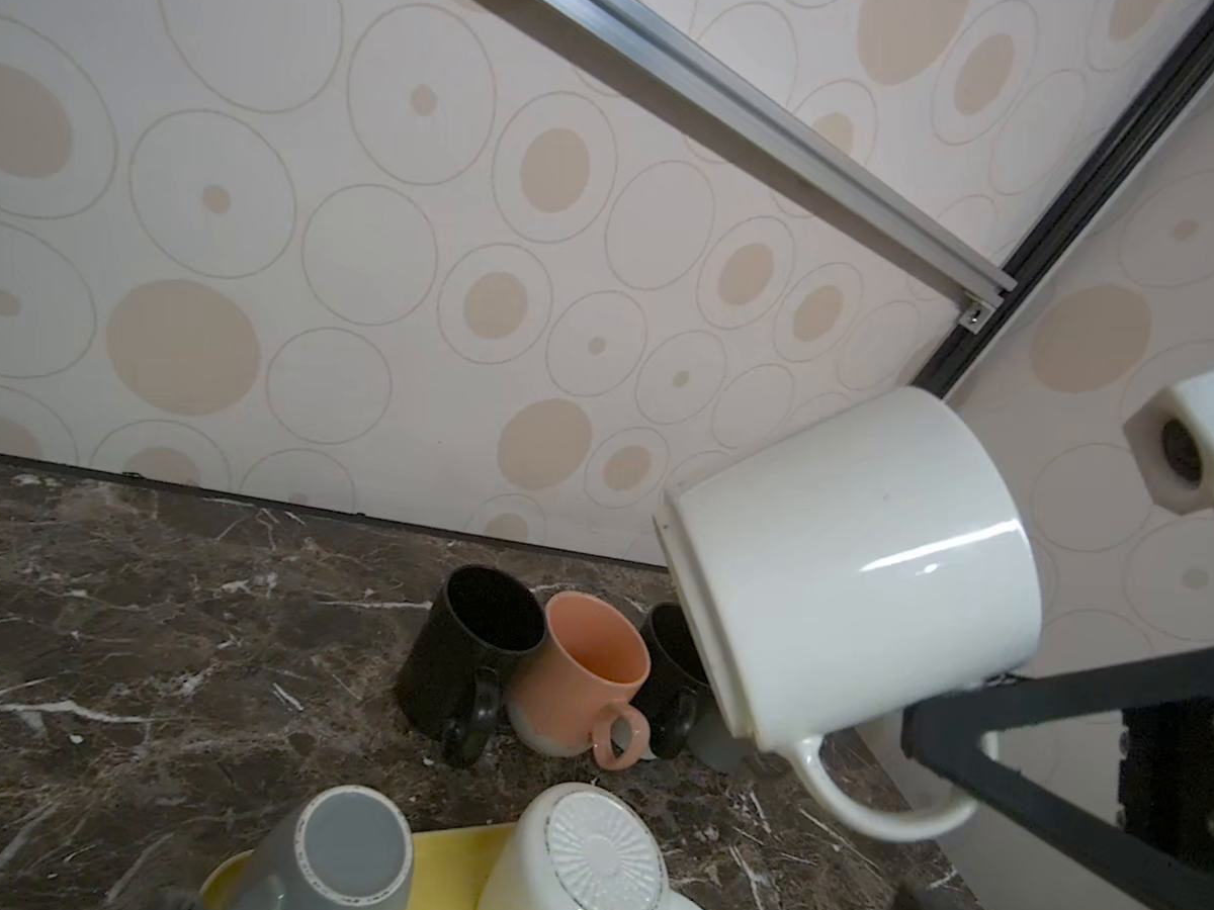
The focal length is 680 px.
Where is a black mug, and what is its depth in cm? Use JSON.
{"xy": [475, 654], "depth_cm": 44.6}
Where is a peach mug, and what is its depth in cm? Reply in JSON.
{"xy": [588, 674], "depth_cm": 47.4}
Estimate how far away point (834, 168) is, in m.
0.579
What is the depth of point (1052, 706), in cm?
17.2
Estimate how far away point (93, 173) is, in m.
0.439
